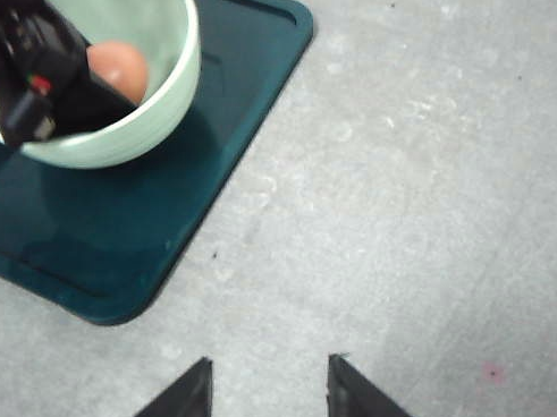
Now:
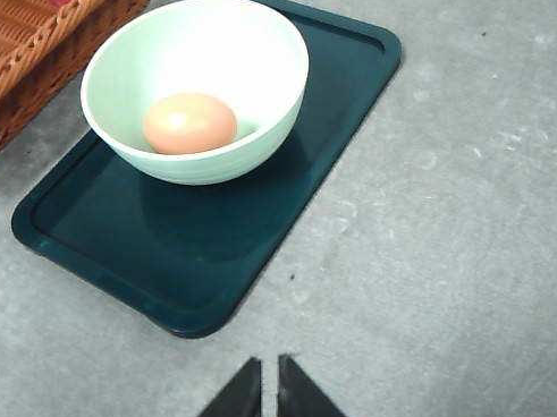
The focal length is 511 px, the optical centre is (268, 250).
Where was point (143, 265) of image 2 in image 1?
[56, 253]
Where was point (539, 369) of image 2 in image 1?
[454, 327]
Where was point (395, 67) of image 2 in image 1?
[308, 40]
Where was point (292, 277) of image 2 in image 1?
[214, 255]
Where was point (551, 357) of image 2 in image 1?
[465, 314]
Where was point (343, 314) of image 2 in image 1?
[266, 289]
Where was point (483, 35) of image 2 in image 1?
[392, 6]
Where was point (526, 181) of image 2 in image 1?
[437, 148]
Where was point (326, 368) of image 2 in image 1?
[252, 344]
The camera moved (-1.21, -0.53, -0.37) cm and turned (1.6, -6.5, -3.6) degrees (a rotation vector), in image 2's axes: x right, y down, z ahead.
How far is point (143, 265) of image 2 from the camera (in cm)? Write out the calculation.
In image 1: (56, 253)
Lens distortion: small
With the camera's turn undone = (56, 253) rotated by (-1.6, 6.5, 3.6) degrees = (121, 256)
Disparity in x = 121 - 143 = -22 px
Pixels from centre = 121 - 268 = -147 px
Depth = (focal length * move right - pixels from centre * move ahead) / disparity = (511 * (-1.21) - (-147) * (-0.37)) / (-22) = (-618.31 - 54.39) / (-22) = -672.7 / (-22) = 30.6 cm
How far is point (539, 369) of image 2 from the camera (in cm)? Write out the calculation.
In image 1: (454, 327)
Lens distortion: small
With the camera's turn undone = (454, 327) rotated by (-1.6, 6.5, 3.6) degrees = (518, 360)
Disparity in x = 518 - 539 = -21 px
Pixels from centre = 518 - 268 = 250 px
Depth = (focal length * move right - pixels from centre * move ahead) / disparity = (511 * (-1.21) - 250 * (-0.37)) / (-21) = (-618.31 - (-92.5)) / (-21) = -525.81 / (-21) = 25.0 cm
